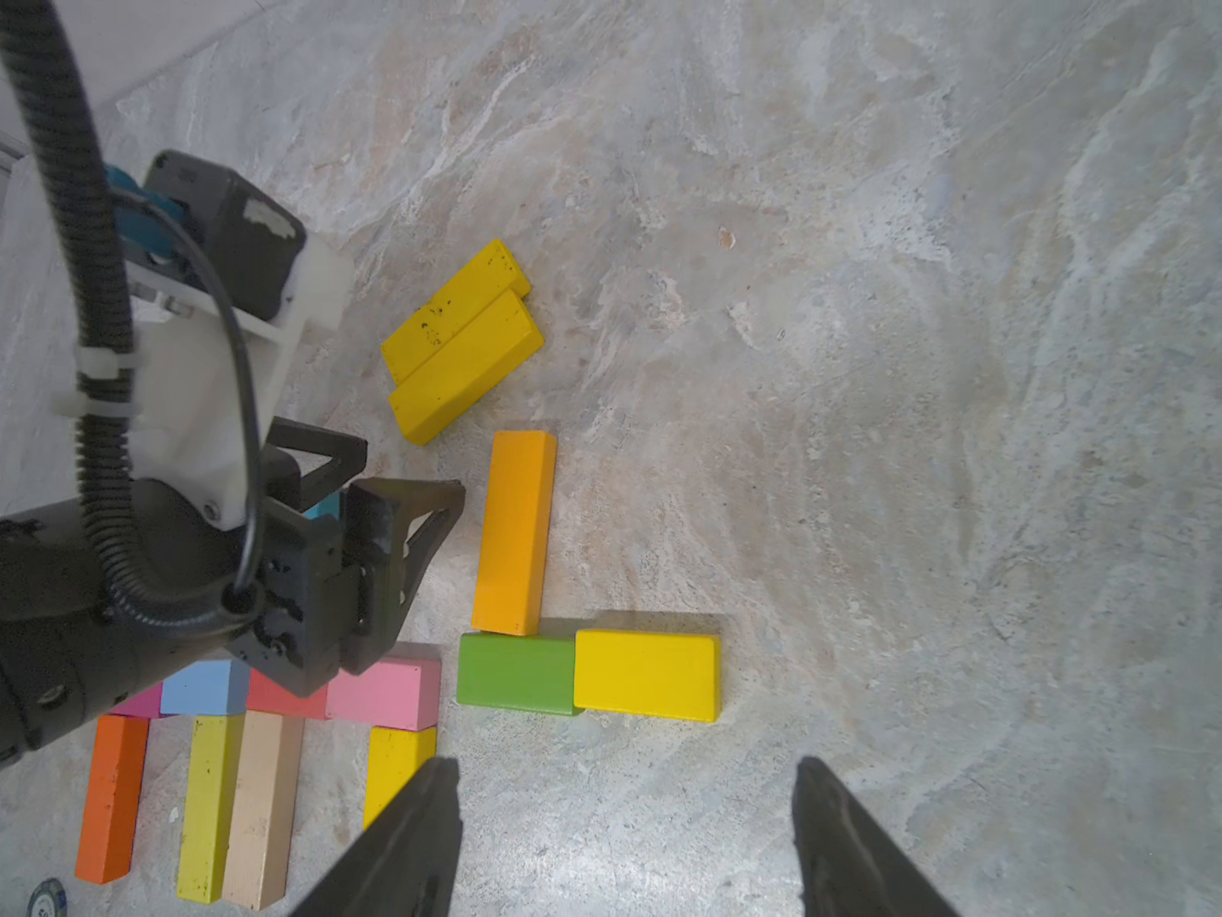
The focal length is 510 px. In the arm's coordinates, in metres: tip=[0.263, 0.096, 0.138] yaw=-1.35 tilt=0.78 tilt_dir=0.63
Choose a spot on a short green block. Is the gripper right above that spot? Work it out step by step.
Short green block: at (516, 673)
Where the gripper would land: (736, 691)
Error right in the image ≈ -0.094 m
Error up in the image ≈ 0.005 m
Image right, in the arm's axes = (cos(yaw), sin(yaw)) = (cos(-1.35), sin(-1.35)) = (0.219, -0.976)
Image up, in the arm's axes = (-sin(yaw), cos(yaw)) = (0.976, 0.219)
Move = error right × image right + error up × image up = -0.094 × (0.219, -0.976) + 0.005 × (0.976, 0.219) = (-0.016, 0.093) m
Target = tip + move = (0.263, 0.096) + (-0.016, 0.093) = (0.247, 0.189) m
Distance to move = √((-0.016)² + 0.093²) = 0.094 m
Lined up (within 0.02 m)? 0.094 ≥ 0.02, so no
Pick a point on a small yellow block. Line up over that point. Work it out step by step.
Small yellow block: at (491, 275)
Where the gripper would land: (736, 691)
Error right in the image ≈ -0.117 m
Error up in the image ≈ 0.193 m
Image right, in the arm's axes = (cos(yaw), sin(yaw)) = (cos(-1.35), sin(-1.35)) = (0.219, -0.976)
Image up, in the arm's axes = (-sin(yaw), cos(yaw)) = (0.976, 0.219)
Move = error right × image right + error up × image up = -0.117 × (0.219, -0.976) + 0.193 × (0.976, 0.219) = (0.163, 0.156) m
Target = tip + move = (0.263, 0.096) + (0.163, 0.156) = (0.426, 0.252) m
Distance to move = √(0.163² + 0.156²) = 0.226 m
Lined up before the move (within 0.02 m)? 0.226 ≥ 0.02, so no
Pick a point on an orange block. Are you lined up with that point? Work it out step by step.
Orange block: at (114, 785)
Where the gripper would land: (736, 691)
Error right in the image ≈ -0.382 m
Error up in the image ≈ -0.068 m
Image right, in the arm's axes = (cos(yaw), sin(yaw)) = (cos(-1.35), sin(-1.35)) = (0.219, -0.976)
Image up, in the arm's axes = (-sin(yaw), cos(yaw)) = (0.976, 0.219)
Move = error right × image right + error up × image up = -0.382 × (0.219, -0.976) + (-0.068) × (0.976, 0.219) = (-0.150, 0.358) m
Target = tip + move = (0.263, 0.096) + (-0.150, 0.358) = (0.113, 0.454) m
Distance to move = √((-0.150)² + 0.358²) = 0.388 m
Lined up (within 0.02 m)? 0.388 ≥ 0.02, so no
